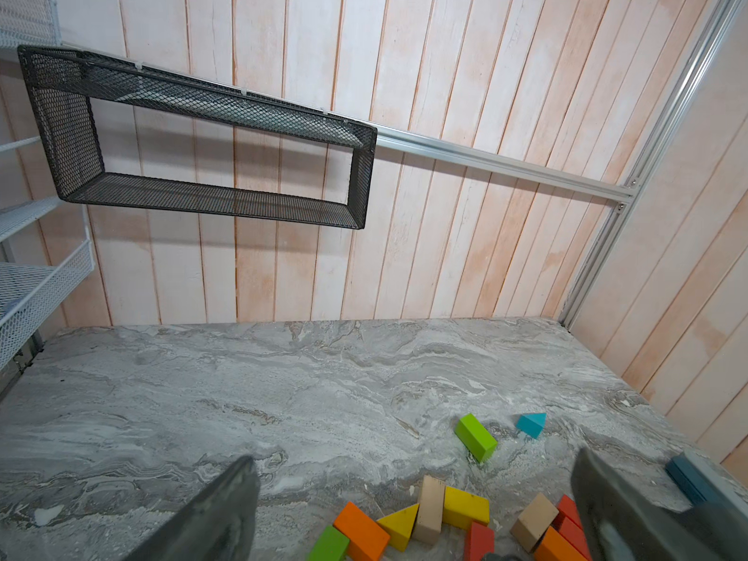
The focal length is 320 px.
The range from the camera to the yellow brick at [465, 508] is 385 millimetres.
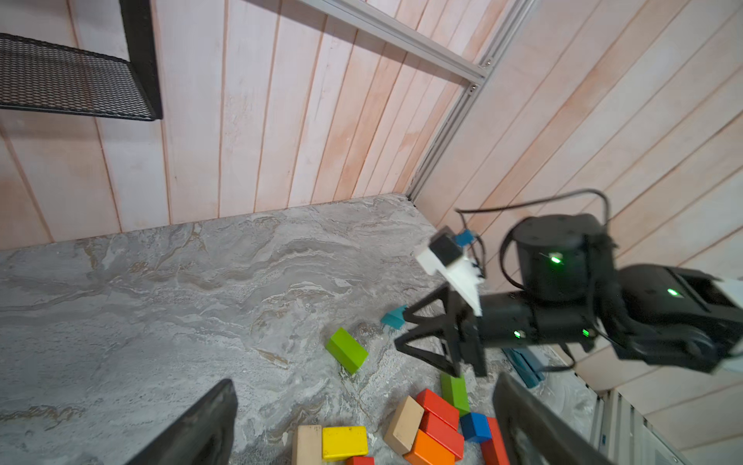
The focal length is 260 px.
The range from the camera to the big yellow block at [344, 440] is 315 millimetres.
